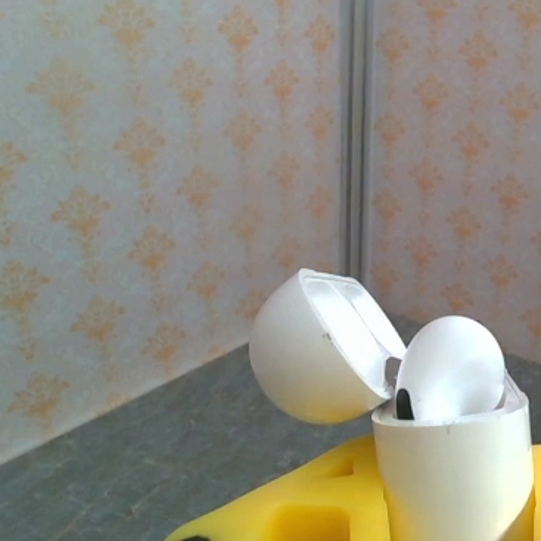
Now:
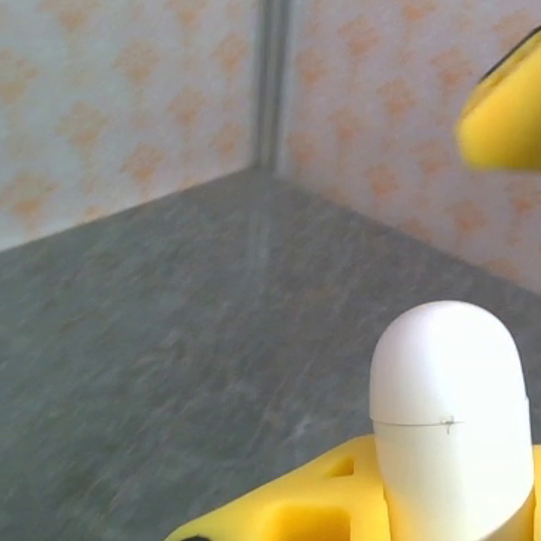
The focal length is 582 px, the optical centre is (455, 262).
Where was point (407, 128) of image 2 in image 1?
[476, 249]
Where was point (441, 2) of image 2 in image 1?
[495, 138]
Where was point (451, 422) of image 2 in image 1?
moved
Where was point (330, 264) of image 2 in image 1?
hidden
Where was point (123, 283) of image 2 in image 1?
[243, 412]
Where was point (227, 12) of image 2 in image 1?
[316, 170]
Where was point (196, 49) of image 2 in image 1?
[293, 204]
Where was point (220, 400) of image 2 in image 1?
hidden
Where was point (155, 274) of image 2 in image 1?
[269, 402]
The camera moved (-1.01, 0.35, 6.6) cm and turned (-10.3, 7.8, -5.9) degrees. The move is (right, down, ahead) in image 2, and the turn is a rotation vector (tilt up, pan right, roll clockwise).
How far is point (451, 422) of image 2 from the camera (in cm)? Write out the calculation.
In image 1: it moved, so can't triangulate
Depth by eye ≈ 6.9 cm
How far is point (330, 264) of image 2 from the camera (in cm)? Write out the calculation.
In image 1: hidden, so can't triangulate
Depth by eye ≈ 68.6 cm
